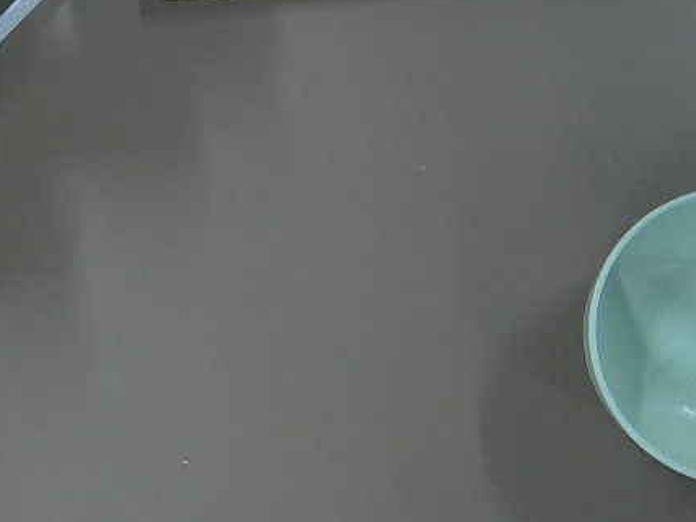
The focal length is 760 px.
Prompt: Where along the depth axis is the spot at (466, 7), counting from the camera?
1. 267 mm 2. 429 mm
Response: 2

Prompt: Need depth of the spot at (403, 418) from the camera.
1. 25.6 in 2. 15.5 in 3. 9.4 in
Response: 2

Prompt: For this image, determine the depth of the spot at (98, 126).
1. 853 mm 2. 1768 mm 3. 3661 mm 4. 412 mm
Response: 4

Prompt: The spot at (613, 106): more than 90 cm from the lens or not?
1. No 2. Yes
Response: 1

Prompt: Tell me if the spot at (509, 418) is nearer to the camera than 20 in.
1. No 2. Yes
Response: 2

